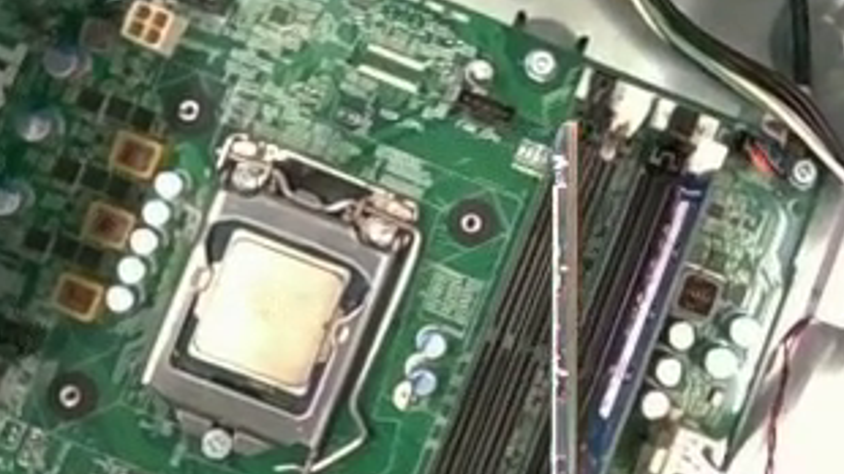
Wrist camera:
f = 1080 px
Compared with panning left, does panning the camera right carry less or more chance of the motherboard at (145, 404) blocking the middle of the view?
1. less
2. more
1
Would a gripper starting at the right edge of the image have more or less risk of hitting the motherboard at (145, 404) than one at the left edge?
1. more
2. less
2
